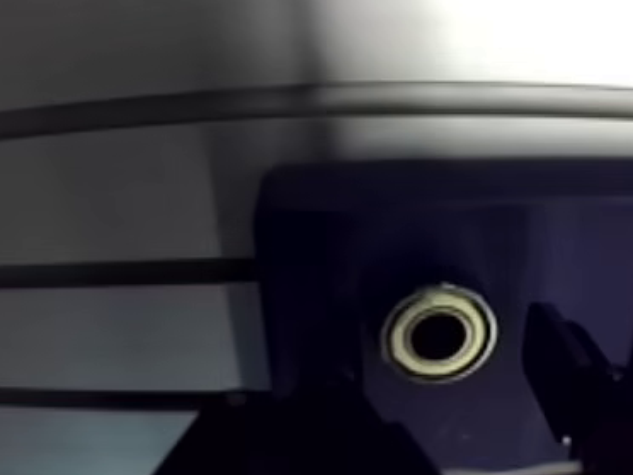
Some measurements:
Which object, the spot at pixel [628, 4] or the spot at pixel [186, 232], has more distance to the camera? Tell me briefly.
The farther one is the spot at pixel [186, 232].
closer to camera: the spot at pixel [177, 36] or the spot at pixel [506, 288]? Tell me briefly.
Looks like the spot at pixel [177, 36].
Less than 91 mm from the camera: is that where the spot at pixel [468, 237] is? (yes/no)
No.
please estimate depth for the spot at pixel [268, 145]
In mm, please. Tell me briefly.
Its depth is about 176 mm.
